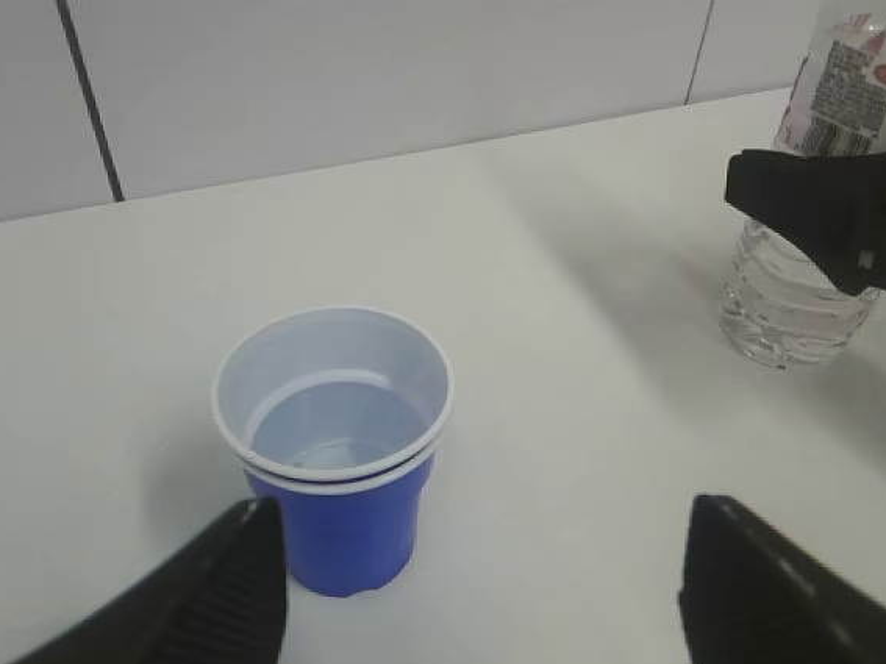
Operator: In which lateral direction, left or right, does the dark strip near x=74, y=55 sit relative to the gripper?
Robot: From what I can see, left.
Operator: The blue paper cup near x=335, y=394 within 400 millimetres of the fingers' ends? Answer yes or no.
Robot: yes
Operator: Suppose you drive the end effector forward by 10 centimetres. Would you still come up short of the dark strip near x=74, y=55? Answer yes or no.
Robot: yes
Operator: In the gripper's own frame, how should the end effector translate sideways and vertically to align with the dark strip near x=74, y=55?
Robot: It's 198 millimetres left and 71 millimetres up in the gripper's frame.
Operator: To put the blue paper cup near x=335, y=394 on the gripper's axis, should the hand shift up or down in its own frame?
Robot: It's down.
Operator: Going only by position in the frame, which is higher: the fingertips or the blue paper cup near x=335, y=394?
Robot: The blue paper cup near x=335, y=394 is higher in the frame.
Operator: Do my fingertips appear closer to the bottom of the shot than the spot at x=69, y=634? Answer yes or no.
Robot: No.
